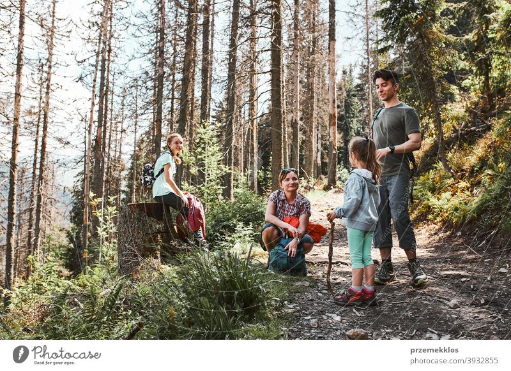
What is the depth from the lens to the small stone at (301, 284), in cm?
295.4
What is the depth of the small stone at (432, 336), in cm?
198.7
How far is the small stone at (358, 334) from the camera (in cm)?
197.7
